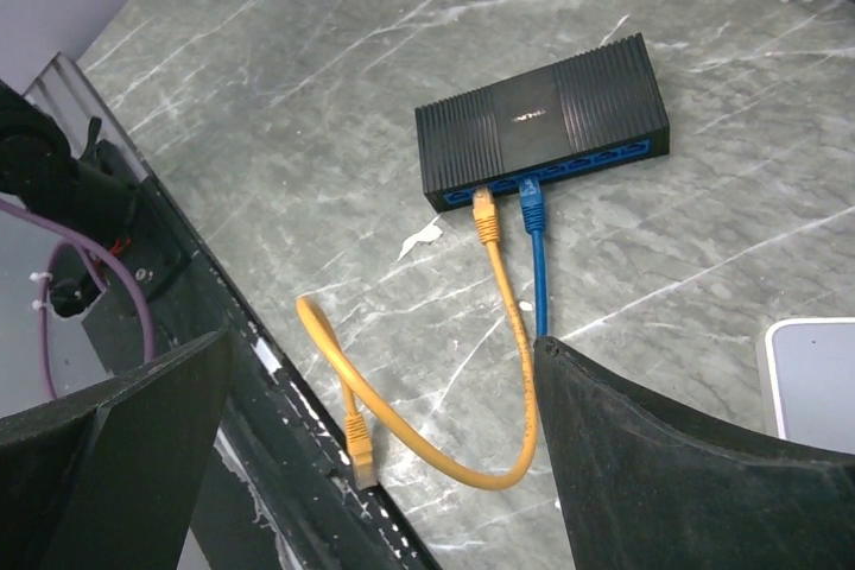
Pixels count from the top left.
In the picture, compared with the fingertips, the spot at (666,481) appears lower.
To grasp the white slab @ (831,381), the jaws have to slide right.
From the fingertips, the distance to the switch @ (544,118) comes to 20.7 centimeters.
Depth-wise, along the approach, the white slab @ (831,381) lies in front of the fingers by 2.4 centimeters.
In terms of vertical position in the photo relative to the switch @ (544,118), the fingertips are further down.
